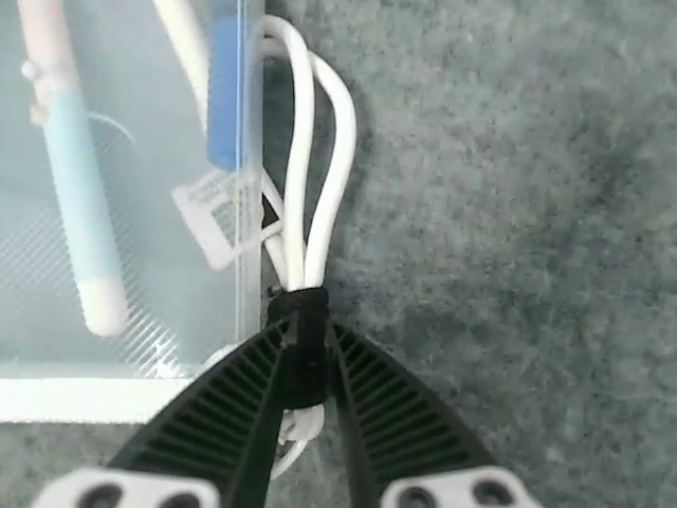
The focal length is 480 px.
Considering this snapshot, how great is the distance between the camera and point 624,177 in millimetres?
144

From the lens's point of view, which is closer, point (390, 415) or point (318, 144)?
point (390, 415)

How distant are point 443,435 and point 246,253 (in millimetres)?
67

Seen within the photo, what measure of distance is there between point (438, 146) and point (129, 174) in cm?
9.0

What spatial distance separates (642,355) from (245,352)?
0.364 ft

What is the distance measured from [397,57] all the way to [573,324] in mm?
97

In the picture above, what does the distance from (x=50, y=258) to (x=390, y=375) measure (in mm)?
96

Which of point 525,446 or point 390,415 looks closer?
point 390,415

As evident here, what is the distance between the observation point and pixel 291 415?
12.2cm

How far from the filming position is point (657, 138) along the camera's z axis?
0.478ft

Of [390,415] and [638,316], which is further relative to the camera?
[638,316]

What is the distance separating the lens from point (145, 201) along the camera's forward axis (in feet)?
0.428

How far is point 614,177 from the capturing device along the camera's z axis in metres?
0.144

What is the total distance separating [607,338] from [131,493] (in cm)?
12.6

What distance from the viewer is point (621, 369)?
136 millimetres

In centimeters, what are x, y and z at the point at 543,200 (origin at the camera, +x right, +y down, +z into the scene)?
(5.9, -1.6, 14.3)

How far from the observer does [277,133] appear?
148 millimetres

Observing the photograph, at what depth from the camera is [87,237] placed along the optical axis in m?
0.129

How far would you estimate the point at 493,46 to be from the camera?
15.1cm

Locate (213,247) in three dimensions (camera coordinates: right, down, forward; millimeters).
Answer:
(-37, -2, 129)

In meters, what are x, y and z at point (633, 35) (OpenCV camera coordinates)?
(0.089, -0.069, 0.150)
